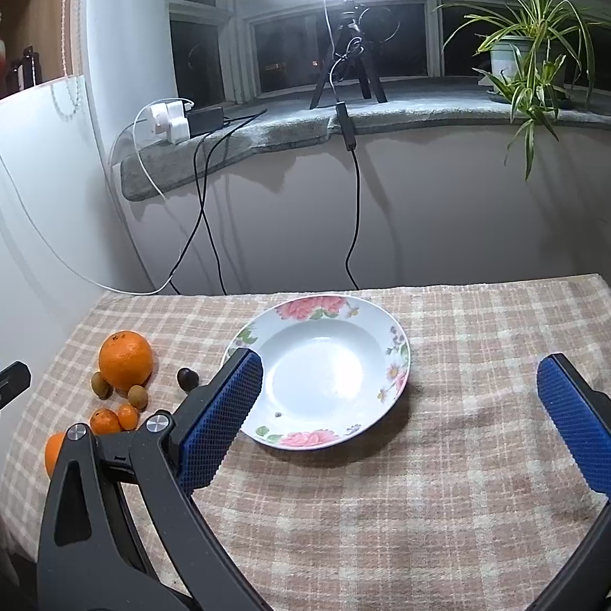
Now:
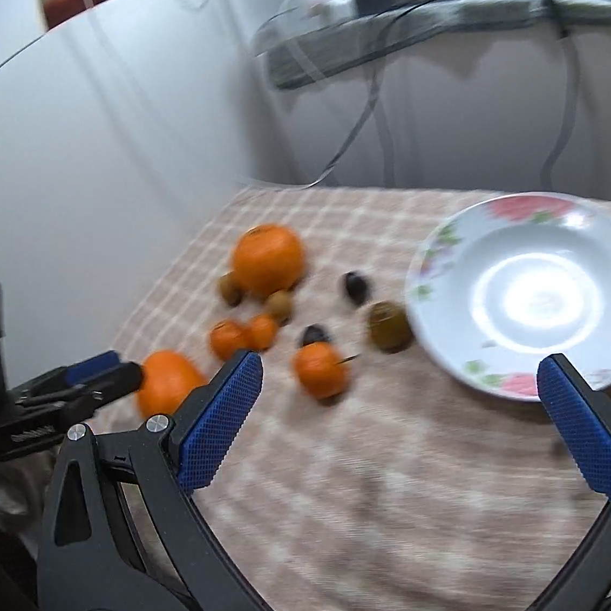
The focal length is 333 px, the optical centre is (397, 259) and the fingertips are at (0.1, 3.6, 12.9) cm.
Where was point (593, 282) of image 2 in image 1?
[359, 360]
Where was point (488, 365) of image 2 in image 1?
[269, 429]
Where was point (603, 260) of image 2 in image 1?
[370, 341]
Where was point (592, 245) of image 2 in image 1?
[362, 331]
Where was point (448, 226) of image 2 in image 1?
[246, 329]
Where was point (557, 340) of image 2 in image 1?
[330, 407]
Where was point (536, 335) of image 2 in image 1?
[315, 404]
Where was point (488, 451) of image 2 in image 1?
[287, 489]
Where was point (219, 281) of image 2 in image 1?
[92, 378]
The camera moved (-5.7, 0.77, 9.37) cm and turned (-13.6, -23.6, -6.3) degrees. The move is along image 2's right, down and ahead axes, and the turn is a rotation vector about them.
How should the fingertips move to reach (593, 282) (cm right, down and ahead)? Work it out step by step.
Same point in image 1: (359, 360)
Lens distortion: too large to triangulate
Depth ≈ 21.6 cm
Right of the camera ≈ 14.5 cm
Down from the camera ≈ 1.7 cm
Offset = (right, down, depth) − fingertips = (14.5, 1.7, 21.6) − (0.1, 3.6, 12.9) = (14.4, -1.9, 8.7) cm
Is that point where the fingertips would close? no
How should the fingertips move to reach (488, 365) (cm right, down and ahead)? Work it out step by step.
Same point in image 1: (269, 429)
Lens distortion: too large to triangulate
Depth ≈ 18.1 cm
Right of the camera ≈ 5.2 cm
Down from the camera ≈ 6.2 cm
Offset = (right, down, depth) − fingertips = (5.2, 6.2, 18.1) − (0.1, 3.6, 12.9) = (5.1, 2.6, 5.2) cm
Is that point where the fingertips would close? no
